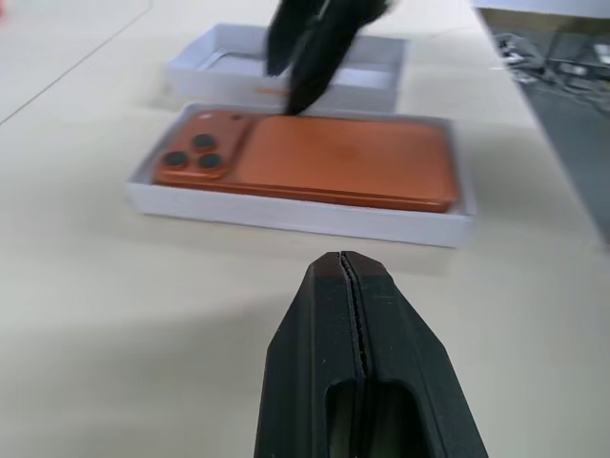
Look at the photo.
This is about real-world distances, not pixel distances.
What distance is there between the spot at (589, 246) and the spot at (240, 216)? 17.5cm
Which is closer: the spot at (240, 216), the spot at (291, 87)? The spot at (240, 216)
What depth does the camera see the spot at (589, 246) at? 18.6cm
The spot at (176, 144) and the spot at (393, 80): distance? 18.4cm
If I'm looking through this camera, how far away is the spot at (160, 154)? 20.4cm
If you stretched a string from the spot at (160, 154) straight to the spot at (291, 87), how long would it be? 8.4cm
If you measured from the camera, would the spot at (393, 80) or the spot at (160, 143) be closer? The spot at (160, 143)
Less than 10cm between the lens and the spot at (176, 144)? No
